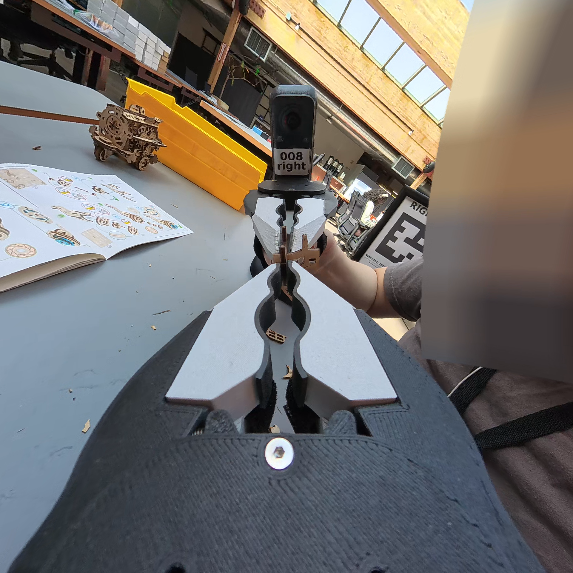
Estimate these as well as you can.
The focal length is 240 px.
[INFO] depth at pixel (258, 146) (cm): 157
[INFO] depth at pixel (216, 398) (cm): 6
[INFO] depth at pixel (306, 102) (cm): 22
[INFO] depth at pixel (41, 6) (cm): 145
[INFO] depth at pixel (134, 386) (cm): 7
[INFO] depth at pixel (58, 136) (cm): 35
